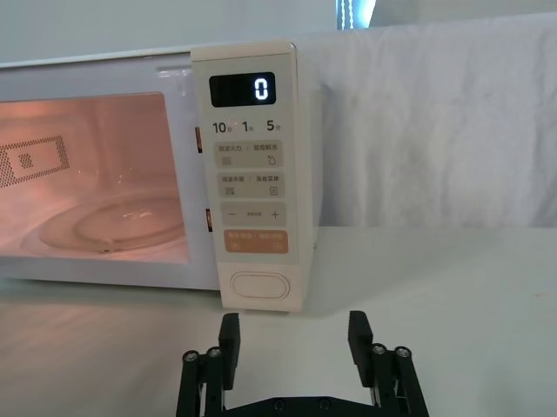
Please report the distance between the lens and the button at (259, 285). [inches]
It's 12.8 in away.
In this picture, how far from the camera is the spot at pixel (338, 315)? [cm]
Looks like 34.4 cm.
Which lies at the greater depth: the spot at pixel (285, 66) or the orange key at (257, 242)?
The orange key at (257, 242) is the farther one.
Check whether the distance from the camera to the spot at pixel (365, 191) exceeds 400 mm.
yes
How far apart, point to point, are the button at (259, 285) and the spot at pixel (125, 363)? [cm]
About 13.4 cm.
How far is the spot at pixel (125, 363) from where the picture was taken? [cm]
Roughly 29.5 cm from the viewpoint.
